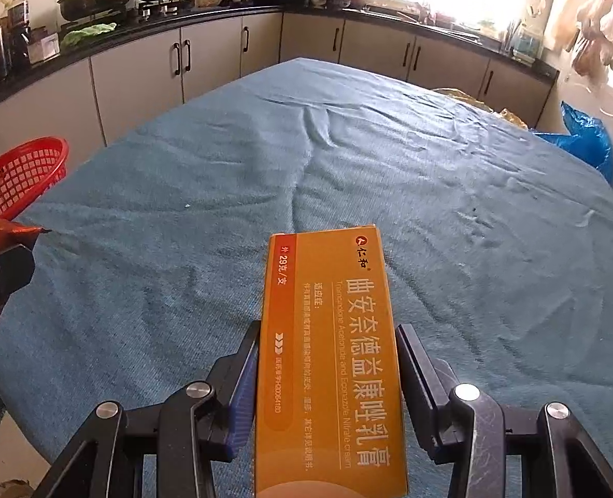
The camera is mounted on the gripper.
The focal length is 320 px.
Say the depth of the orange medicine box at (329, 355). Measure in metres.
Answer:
The camera is 0.098 metres from the orange medicine box at (329, 355).
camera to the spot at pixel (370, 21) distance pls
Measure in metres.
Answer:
1.248 metres, roughly.
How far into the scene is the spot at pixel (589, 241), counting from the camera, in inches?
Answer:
Its depth is about 10.3 inches.
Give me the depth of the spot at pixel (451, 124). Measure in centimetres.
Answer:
Close to 42.1 centimetres.
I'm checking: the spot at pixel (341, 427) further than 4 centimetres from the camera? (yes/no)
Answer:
yes
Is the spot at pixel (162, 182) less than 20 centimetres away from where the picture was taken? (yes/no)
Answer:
no
